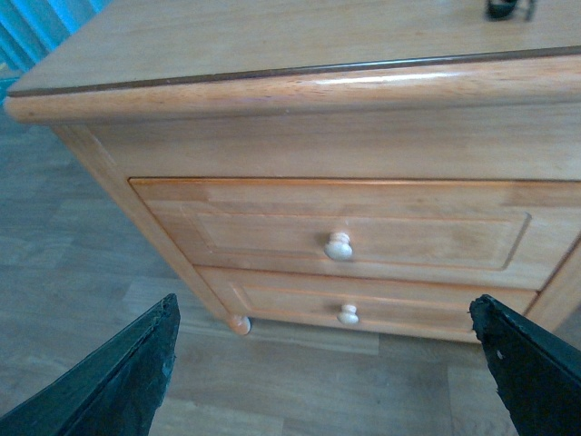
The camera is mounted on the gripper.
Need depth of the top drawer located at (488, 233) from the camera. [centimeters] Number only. 28.3
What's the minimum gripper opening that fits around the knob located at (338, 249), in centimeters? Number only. 2.1
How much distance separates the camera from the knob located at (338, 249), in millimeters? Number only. 312
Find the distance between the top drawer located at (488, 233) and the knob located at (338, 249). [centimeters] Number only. 12.0
